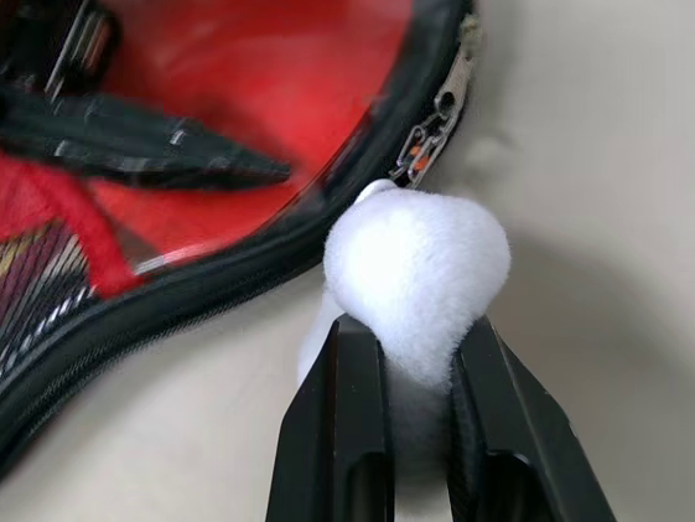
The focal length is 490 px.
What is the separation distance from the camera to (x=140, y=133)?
12.8cm

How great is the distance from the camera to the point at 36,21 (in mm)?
135

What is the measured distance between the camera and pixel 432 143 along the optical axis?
5.55 inches

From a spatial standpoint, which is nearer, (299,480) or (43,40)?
(299,480)

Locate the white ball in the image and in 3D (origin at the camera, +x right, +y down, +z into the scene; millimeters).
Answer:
[418, 277], at (11, 2, 73)

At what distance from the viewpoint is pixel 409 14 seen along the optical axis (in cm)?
14.9

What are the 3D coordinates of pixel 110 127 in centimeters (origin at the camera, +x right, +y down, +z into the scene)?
(-6.2, -3.5, 13.0)

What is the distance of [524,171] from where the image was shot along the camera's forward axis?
14.9 centimetres

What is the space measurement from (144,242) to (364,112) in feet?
0.234

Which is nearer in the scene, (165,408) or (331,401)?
(331,401)

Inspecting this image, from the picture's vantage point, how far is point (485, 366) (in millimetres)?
67

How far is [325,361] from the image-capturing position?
72mm

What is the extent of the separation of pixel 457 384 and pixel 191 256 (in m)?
0.089

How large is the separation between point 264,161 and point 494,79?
0.267ft

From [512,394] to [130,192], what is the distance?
0.384 ft

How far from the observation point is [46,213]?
0.141 meters

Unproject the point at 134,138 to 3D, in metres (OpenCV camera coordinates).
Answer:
(-0.055, -0.032, 0.128)
